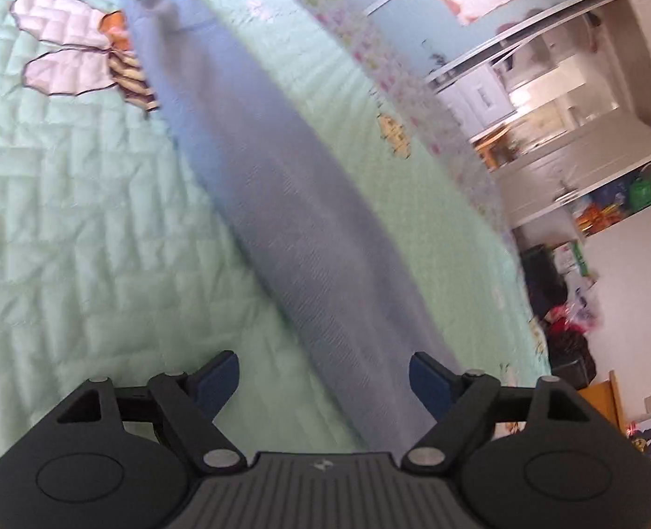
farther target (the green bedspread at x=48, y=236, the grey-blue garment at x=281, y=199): grey-blue garment
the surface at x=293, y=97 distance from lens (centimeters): 30
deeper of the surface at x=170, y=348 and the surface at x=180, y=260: surface at x=180, y=260
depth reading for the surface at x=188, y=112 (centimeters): 17
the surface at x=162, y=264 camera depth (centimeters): 14
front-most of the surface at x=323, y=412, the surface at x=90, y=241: surface at x=90, y=241
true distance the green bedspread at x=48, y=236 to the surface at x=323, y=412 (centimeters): 15
